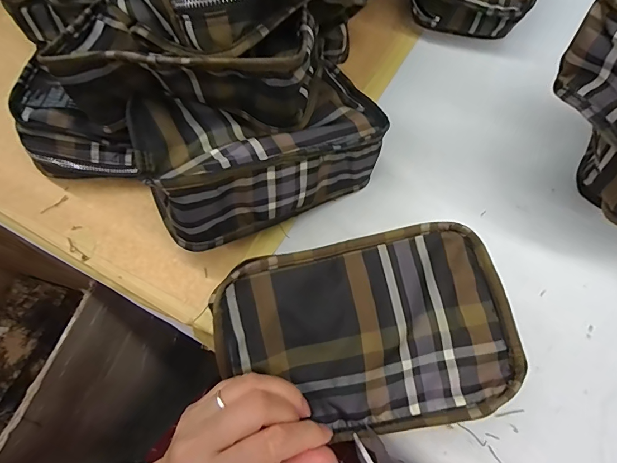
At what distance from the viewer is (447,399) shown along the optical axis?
0.726 ft

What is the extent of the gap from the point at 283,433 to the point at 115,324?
1.225 ft

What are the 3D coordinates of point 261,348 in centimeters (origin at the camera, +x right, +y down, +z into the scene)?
(-3.1, 7.8, 25.0)

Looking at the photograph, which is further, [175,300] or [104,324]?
[104,324]

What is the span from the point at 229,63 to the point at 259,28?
38 millimetres

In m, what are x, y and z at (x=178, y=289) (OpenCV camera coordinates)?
(-0.105, 0.047, 0.305)

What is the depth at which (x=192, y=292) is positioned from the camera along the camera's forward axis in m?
0.30

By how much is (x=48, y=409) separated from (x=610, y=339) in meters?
0.53

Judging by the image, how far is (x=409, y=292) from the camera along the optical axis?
253mm

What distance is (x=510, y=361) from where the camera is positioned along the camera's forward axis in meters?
0.23

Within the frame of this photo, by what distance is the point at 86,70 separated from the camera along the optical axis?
27.3 cm

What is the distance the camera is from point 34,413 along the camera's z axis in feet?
1.26

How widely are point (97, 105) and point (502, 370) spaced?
0.35 m

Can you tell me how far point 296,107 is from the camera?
11.43 inches

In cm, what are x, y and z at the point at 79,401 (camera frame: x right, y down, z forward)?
(-27.8, 20.7, 45.5)

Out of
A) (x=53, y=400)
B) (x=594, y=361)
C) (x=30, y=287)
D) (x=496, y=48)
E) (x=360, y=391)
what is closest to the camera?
(x=360, y=391)

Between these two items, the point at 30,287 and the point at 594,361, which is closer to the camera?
the point at 594,361

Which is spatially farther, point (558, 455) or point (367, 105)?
point (367, 105)

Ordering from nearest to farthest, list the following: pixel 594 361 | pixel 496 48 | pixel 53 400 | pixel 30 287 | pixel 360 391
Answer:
1. pixel 360 391
2. pixel 594 361
3. pixel 53 400
4. pixel 496 48
5. pixel 30 287

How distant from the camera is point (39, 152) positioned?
1.079 feet

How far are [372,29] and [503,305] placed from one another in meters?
0.38

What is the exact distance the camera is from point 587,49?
245mm

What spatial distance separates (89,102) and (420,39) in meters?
0.37
